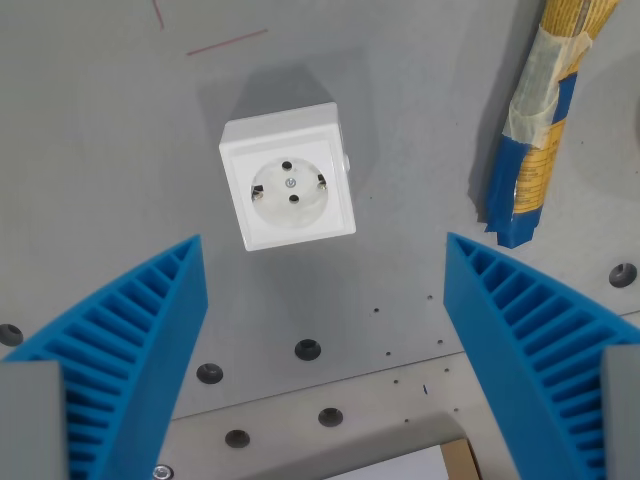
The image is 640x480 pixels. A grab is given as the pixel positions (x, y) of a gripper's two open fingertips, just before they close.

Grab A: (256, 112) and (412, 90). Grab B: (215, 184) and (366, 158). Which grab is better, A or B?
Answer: B

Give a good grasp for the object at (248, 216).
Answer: [[218, 186], [364, 160]]

